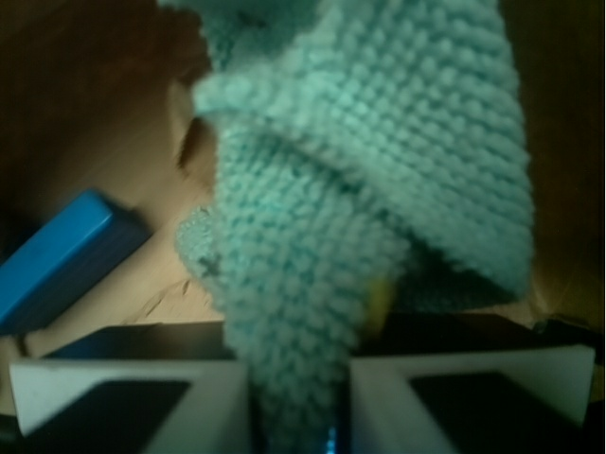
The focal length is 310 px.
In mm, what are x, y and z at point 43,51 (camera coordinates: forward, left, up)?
(95, 82, 60)

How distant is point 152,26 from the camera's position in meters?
0.108

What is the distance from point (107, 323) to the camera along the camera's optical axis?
115 millimetres

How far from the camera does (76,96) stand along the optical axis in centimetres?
11.1

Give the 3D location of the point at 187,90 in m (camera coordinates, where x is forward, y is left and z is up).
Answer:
(0.099, 0.032, 0.046)

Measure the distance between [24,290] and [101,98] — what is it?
0.075 metres

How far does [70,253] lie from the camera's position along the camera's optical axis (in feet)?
0.296

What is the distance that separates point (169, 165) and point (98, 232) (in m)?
0.043

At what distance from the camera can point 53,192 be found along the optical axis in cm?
12.0

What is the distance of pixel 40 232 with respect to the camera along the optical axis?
9.1 centimetres

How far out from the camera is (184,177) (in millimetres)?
124

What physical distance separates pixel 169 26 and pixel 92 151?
0.057 meters

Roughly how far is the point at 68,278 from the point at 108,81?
74 mm

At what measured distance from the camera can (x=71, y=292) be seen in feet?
0.355

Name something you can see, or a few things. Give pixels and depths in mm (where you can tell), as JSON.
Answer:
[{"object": "blue block", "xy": [62, 260], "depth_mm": 90}, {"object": "blue cloth", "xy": [379, 189]}]
